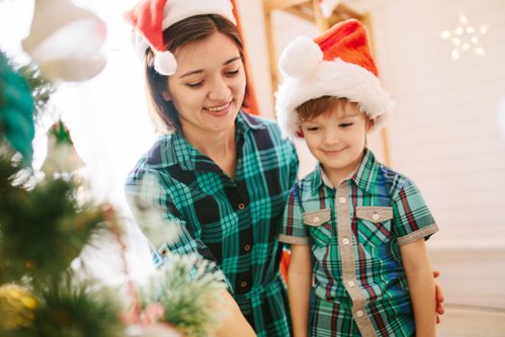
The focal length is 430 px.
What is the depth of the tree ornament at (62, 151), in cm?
37.5
